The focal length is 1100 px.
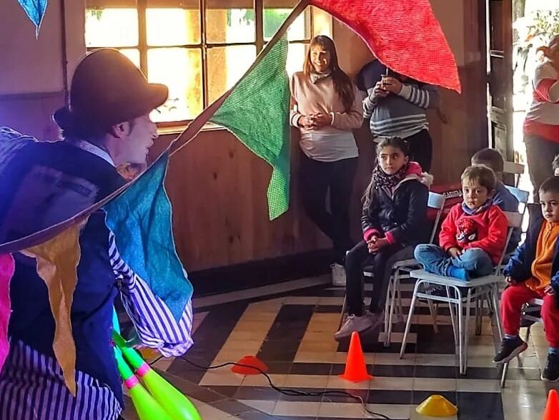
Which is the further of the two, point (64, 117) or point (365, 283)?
point (365, 283)

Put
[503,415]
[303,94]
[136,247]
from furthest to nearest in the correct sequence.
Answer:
[303,94] → [503,415] → [136,247]

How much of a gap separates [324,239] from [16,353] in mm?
4895

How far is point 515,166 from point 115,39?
2240mm

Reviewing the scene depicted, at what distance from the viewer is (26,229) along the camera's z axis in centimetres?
182

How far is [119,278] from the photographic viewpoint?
1865 millimetres

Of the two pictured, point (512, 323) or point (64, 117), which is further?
point (512, 323)

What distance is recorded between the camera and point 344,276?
20.8 feet

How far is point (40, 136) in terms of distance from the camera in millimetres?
5552

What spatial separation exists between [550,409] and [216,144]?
2859 millimetres

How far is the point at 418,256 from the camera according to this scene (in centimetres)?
488

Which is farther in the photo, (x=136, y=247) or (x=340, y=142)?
(x=340, y=142)

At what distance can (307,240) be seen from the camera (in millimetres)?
6623

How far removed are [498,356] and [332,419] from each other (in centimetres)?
78

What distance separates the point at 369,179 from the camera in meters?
6.77

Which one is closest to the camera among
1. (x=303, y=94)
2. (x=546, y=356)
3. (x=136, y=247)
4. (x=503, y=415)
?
(x=136, y=247)

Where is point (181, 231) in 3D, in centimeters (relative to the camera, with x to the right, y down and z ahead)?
(-55, 12, 612)

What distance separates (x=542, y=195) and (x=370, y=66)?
2.34m

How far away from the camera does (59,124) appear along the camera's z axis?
1.96 metres

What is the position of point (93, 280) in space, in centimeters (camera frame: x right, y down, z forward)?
(-31, 12, 184)

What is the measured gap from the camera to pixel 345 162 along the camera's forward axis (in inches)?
248

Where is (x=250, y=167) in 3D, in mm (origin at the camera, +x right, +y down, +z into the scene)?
(-166, -242, 6319)

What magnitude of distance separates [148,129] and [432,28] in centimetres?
58
